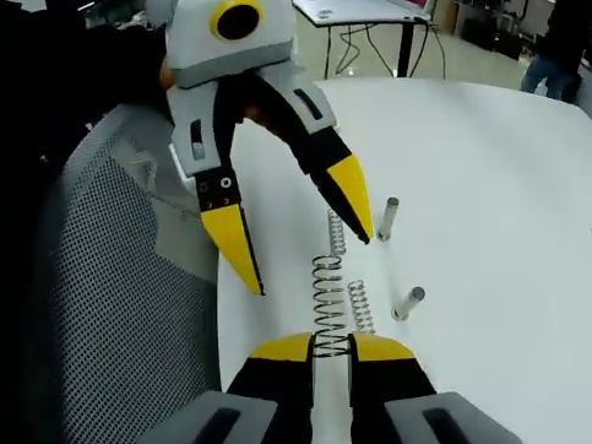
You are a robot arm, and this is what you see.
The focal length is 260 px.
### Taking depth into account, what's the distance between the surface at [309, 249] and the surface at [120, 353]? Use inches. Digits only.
8.5

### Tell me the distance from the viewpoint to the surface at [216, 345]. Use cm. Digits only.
26.5

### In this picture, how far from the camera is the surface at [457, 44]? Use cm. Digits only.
269.9

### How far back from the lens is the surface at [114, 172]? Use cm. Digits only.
20.8

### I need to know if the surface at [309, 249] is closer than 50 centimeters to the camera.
yes

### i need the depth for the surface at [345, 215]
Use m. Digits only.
0.146

